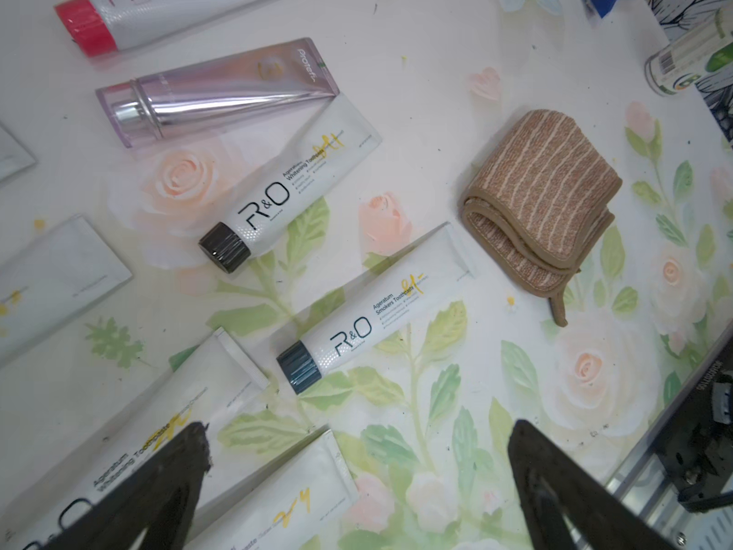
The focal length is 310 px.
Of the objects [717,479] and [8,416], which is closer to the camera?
[8,416]

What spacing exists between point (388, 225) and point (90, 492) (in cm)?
24.3

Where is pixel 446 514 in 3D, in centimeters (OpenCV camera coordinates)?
(5.8, 16.2, 22.6)

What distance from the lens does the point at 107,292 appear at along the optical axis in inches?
7.49

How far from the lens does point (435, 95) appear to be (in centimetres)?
26.6

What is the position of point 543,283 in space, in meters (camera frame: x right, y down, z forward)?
(0.152, 0.007, 0.265)

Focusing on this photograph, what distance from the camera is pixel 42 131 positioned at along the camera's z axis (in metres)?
0.196

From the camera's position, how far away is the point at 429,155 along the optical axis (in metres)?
0.257

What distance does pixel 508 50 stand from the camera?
0.289 metres

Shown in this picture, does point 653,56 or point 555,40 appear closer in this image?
point 555,40

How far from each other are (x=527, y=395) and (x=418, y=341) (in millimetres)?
109

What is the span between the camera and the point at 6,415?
0.574ft

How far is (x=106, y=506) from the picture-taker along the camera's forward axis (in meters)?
0.065

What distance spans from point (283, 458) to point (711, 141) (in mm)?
548

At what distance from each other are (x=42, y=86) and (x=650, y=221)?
52.8cm

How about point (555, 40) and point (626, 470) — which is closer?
point (626, 470)

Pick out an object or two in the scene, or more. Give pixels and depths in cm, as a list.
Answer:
- counter [431, 71]: 26.8 cm
- toothpaste tube [374, 314]: 22.0 cm

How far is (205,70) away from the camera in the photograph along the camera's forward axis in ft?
0.697
